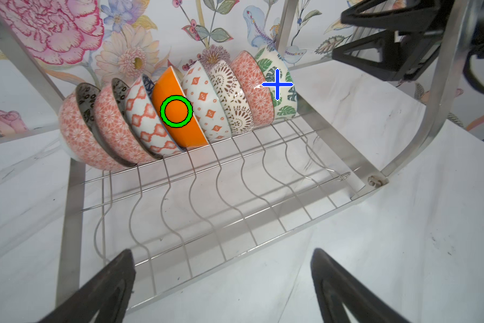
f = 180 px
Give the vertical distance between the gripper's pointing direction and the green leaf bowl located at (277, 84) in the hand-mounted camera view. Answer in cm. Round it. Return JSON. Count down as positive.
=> {"down_cm": -6}
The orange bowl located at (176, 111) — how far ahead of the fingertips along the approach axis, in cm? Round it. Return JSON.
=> {"value_cm": 16}
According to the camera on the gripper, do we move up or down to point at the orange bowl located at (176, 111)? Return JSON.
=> {"value": "up"}
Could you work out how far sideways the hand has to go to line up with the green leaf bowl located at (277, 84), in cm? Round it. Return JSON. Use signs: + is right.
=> {"right_cm": 8}
